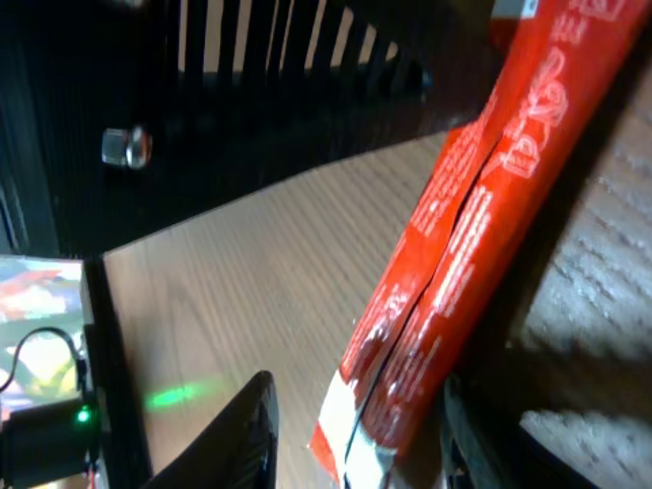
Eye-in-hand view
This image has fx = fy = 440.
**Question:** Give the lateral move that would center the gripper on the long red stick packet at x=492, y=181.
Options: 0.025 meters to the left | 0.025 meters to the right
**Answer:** 0.025 meters to the right

